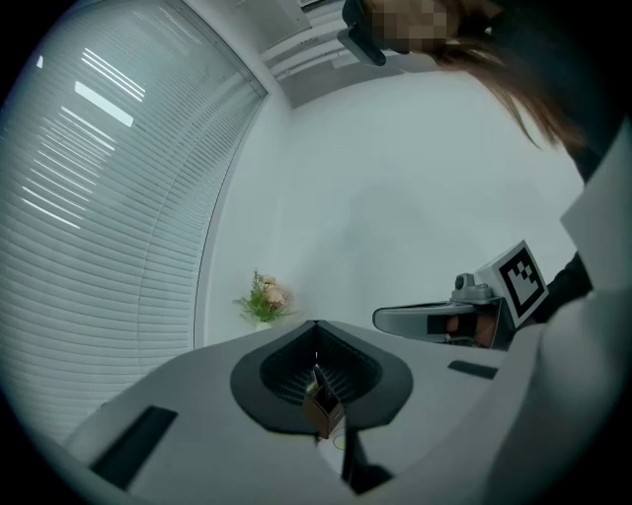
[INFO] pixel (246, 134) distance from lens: 0.578 m
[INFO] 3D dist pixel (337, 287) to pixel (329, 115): 1.098 m
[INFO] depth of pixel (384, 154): 0.565 m
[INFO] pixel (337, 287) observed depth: 0.503 m
